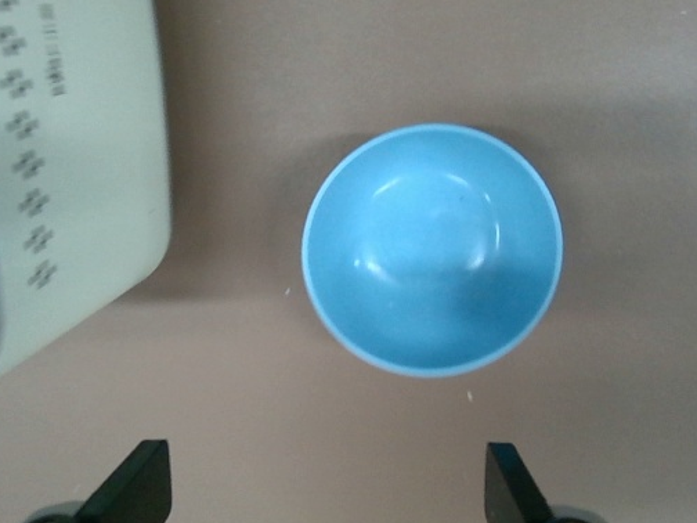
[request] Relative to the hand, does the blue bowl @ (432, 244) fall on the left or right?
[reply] right
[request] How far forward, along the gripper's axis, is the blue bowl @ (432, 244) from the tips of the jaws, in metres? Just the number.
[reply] 0.162
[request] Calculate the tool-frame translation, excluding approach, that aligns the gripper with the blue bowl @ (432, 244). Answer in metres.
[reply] 0.052 right, 0.065 up
